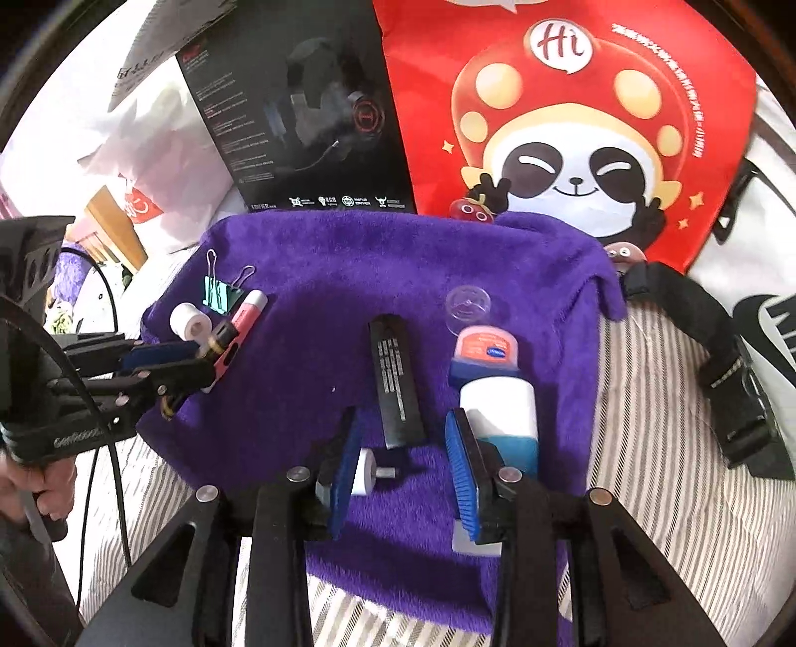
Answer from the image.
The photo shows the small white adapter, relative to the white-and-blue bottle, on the left.
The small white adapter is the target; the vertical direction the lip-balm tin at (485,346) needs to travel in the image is down.
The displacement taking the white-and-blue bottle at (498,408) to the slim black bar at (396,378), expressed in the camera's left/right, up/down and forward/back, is 0.04 metres left, 0.01 metres up and 0.04 metres forward.
